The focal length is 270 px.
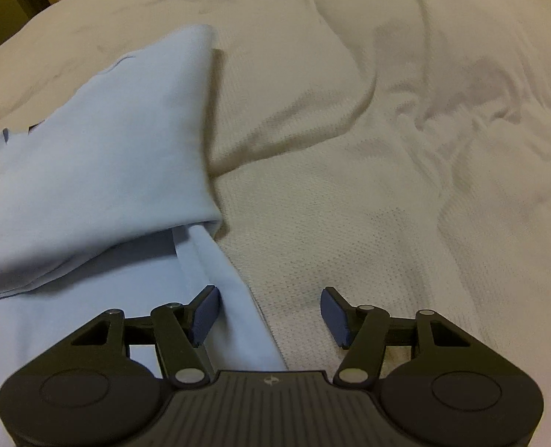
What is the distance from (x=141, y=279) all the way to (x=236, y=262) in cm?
6.2

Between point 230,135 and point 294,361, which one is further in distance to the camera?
point 230,135

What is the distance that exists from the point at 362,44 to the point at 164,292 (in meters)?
0.25

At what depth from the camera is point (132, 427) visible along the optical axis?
0.120ft

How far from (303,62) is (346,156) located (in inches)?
3.49

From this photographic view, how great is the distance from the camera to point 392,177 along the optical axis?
162 millimetres

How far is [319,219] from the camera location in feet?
0.51

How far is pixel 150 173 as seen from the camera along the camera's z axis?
0.500 feet

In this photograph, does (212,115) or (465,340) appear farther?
(212,115)

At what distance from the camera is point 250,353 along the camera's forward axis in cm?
11.8

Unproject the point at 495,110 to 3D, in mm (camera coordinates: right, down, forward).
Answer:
(196, -104, 174)

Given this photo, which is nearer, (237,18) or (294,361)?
(294,361)

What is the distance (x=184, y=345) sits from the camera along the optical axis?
69 mm

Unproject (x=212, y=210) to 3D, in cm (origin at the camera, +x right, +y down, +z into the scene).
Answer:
(-3.5, -0.8, 15.1)

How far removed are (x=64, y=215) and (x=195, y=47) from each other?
158 mm

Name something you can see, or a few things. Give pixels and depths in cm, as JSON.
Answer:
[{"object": "wrinkled cream bedspread", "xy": [404, 149], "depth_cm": 16.9}]

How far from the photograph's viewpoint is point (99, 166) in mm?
157

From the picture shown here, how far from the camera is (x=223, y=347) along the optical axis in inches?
4.75
